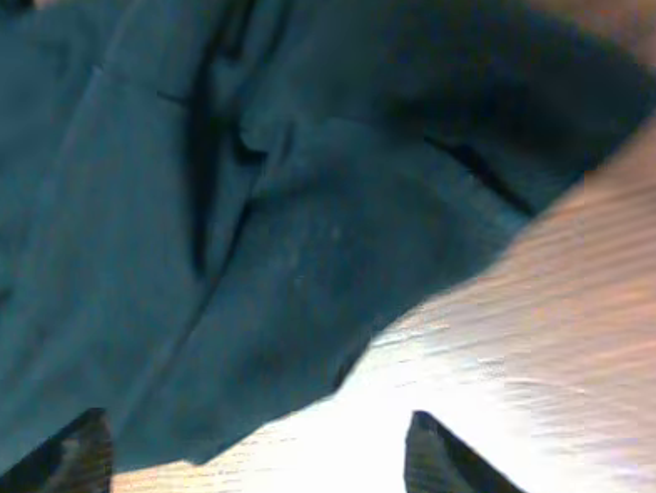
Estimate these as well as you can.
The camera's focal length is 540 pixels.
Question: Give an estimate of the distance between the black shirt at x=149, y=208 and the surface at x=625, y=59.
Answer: 6.5in

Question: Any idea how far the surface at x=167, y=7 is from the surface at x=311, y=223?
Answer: 3.8in

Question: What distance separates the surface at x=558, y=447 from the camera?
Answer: 7.0in

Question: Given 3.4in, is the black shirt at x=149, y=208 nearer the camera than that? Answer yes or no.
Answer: no

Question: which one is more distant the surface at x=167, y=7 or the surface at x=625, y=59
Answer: the surface at x=167, y=7

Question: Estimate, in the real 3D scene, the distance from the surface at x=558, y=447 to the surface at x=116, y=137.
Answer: 7.6in

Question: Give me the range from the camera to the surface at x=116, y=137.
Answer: 8.3in

